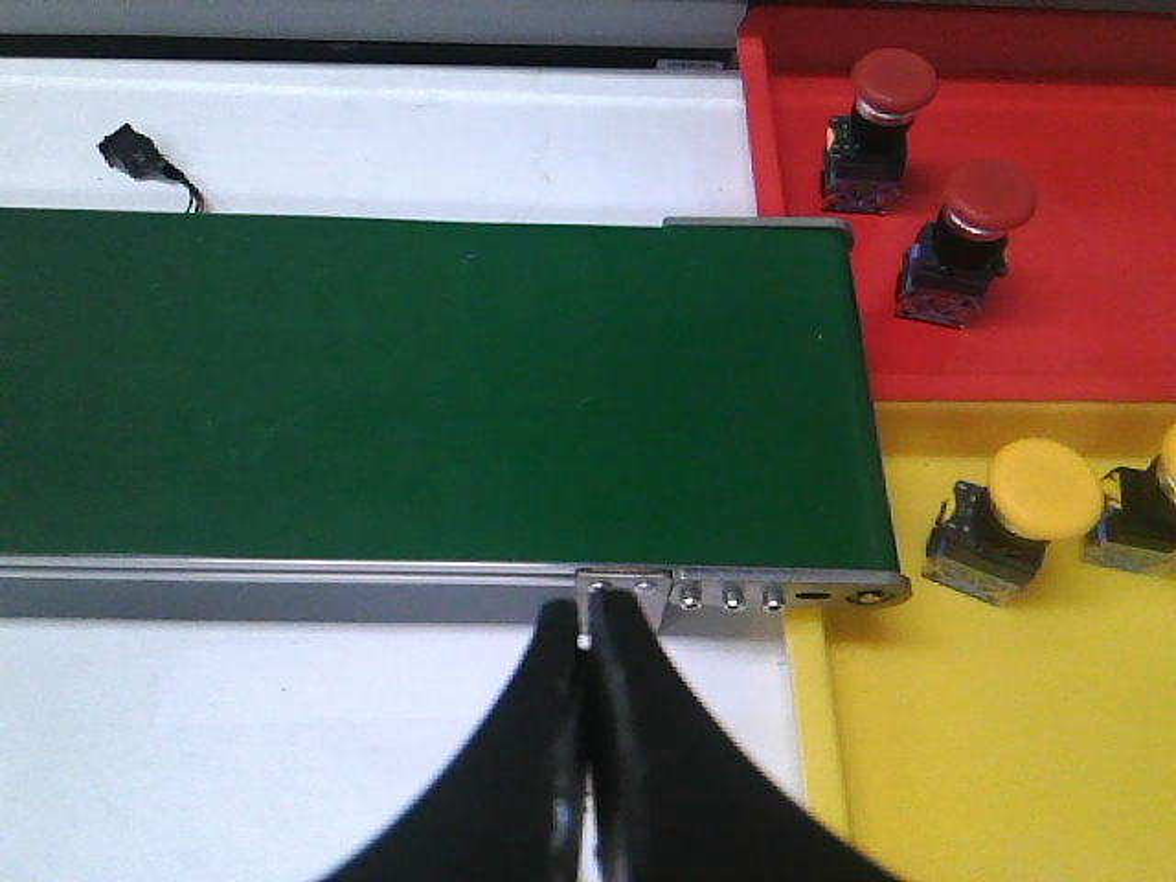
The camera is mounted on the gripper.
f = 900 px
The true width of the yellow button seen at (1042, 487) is 3.6 centimetres.
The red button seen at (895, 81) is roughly 3.6 centimetres across.
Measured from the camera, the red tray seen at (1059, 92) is 50.3 centimetres away.
